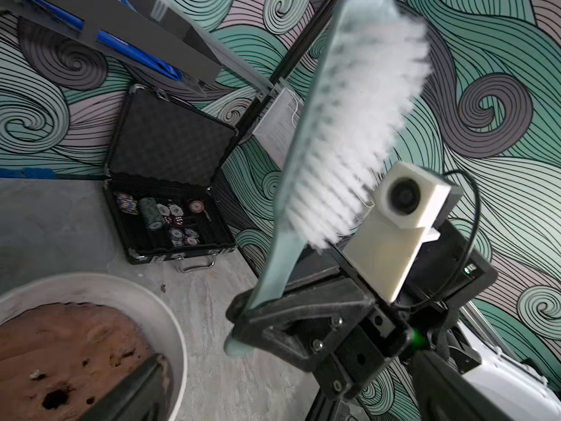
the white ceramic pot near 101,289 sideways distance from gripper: 240 millimetres left
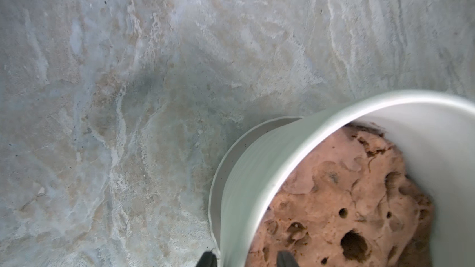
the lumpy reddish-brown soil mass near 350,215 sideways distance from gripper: 79 millimetres right
